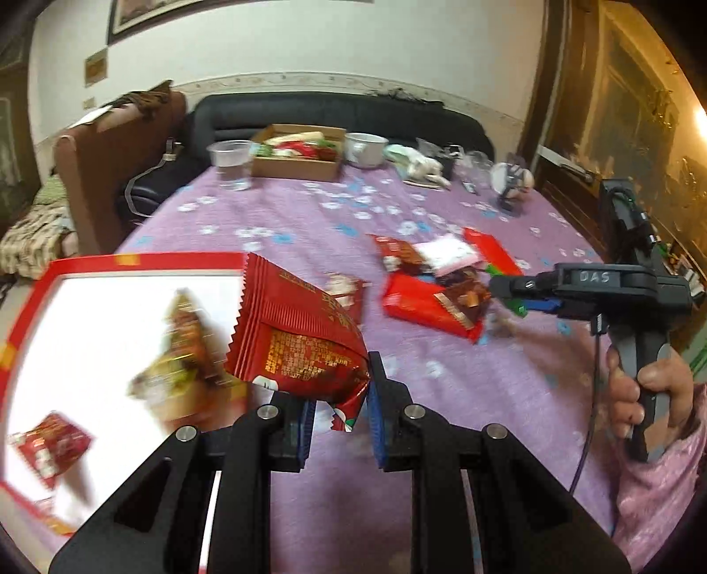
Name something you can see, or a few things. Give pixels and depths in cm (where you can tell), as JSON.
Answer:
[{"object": "red snack packet", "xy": [296, 335], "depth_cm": 8.1}, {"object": "small red packet", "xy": [48, 446]}, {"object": "red-rimmed white box", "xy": [89, 331]}, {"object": "white bowl", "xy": [364, 147], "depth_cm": 48.7}, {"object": "clear plastic cup", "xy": [232, 160]}]

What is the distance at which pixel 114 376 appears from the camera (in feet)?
0.501

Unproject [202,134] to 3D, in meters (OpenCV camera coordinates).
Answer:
(-0.786, -0.887, 1.231)

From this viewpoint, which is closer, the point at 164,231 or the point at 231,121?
the point at 164,231

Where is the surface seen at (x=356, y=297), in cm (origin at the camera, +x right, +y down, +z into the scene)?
(1.4, 0.7, 23.9)

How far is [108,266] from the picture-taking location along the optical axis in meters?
0.216

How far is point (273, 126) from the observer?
2.080ft

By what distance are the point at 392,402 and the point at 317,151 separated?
0.538m

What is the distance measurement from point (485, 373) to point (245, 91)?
1873 mm

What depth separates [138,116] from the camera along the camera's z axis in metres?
0.858

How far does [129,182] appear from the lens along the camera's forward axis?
3.046 ft

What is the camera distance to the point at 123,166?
0.899 meters

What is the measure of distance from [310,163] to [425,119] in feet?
4.112

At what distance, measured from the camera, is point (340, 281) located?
245 mm

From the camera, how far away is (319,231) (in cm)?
33.6

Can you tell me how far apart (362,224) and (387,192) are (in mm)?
132

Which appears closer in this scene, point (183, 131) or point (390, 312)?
point (390, 312)

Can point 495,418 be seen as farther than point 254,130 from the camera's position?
No
